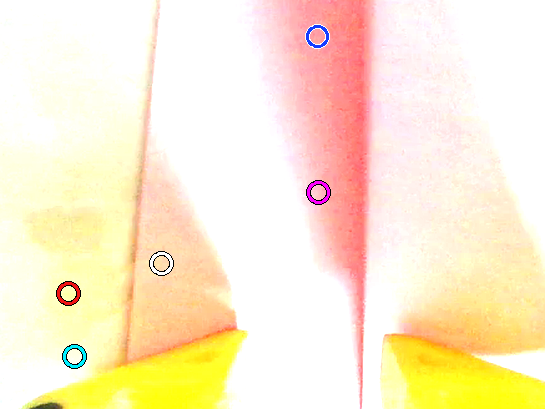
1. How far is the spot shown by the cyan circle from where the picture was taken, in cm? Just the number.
7.7
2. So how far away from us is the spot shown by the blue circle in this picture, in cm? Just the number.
7.8
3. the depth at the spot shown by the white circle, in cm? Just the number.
7.8
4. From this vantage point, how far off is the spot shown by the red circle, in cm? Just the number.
7.1
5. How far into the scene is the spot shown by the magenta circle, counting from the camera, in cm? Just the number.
9.4
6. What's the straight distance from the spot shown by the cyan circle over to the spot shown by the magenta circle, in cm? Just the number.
4.9
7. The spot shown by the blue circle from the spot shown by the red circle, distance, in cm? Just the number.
5.3
